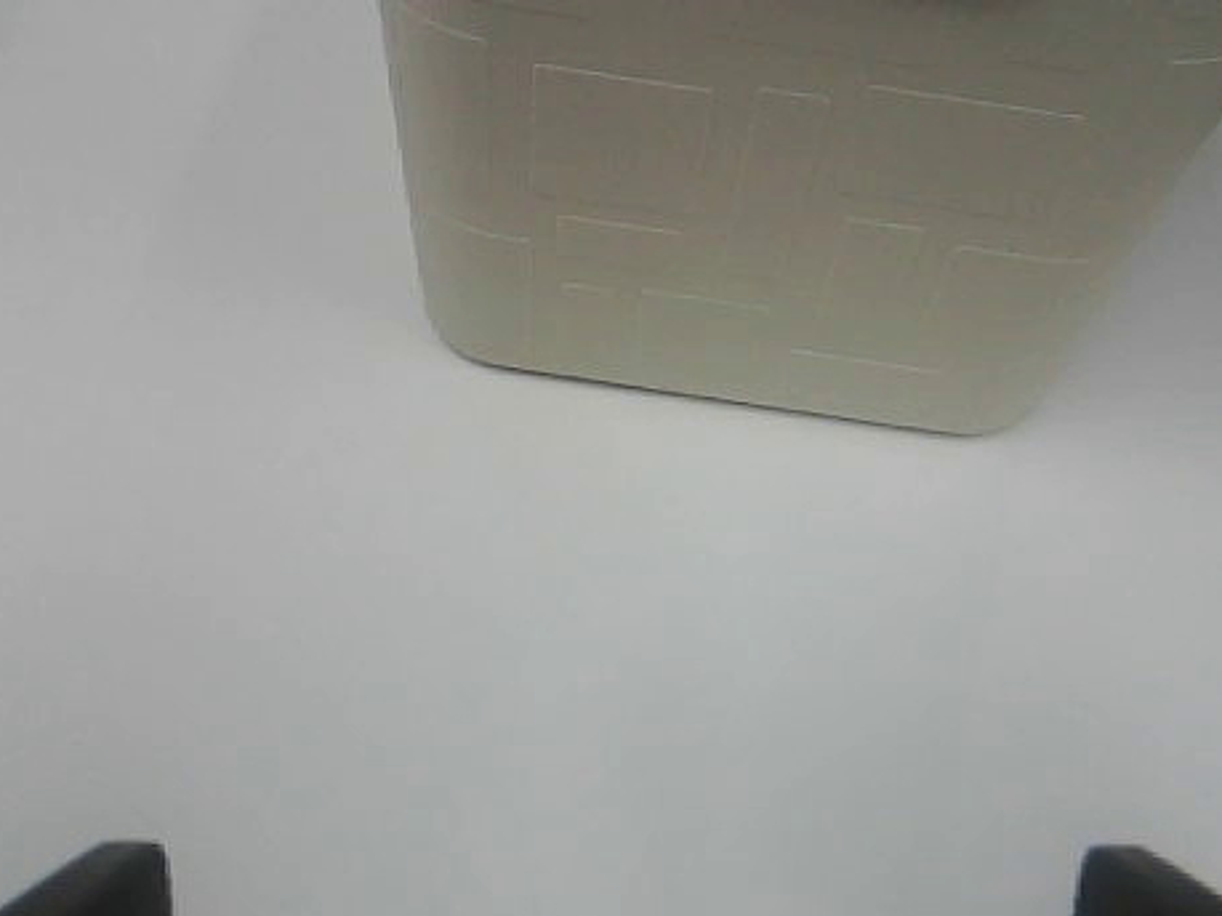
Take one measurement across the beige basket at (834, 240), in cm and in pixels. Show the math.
Actual size ≈ 21.3 cm
Edge pixels: (411, 218), (1151, 218)
Size in the image = 1151 - 411 = 740 px
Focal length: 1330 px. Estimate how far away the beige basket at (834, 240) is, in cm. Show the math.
Distance from the camera = focal length · actual size / size in the image = 1330 · 21.3 / 740 = 38.3 cm
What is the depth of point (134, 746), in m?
0.378
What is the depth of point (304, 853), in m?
0.365
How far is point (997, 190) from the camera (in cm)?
36.0
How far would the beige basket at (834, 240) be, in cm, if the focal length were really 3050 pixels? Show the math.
Distance from the camera = focal length · actual size / size in the image = 3050 · 21.3 / 740 = 87.8 cm
